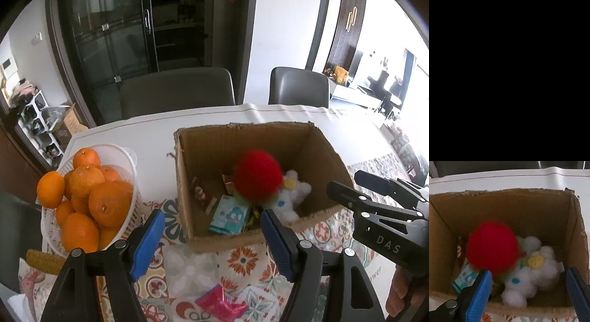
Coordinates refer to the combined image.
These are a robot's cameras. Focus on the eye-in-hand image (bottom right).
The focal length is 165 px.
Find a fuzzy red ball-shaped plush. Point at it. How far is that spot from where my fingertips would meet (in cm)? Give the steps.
Where the fingertips would meet: pixel (529, 274), depth ~ 12.9 cm
Fuzzy red ball-shaped plush: pixel (493, 249), depth ~ 21.0 cm
Ahead = object depth - fingertip depth = 21.0 - 12.9 = 8.1 cm
Right of the fingertips ~ -4.7 cm
Down from the fingertips ~ -1.0 cm
Total distance = sqrt(ahead**2 + right**2 + down**2) = sqrt(8.1**2 + (-4.7)**2 + (-1.0)**2) = 9.4 cm
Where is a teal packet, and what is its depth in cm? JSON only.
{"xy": [465, 278], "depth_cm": 25.5}
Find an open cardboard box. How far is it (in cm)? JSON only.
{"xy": [438, 216], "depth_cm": 26.4}
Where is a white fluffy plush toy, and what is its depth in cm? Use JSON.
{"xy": [534, 277], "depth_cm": 23.1}
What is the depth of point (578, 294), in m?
0.09
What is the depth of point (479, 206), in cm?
24.1
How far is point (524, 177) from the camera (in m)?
0.47
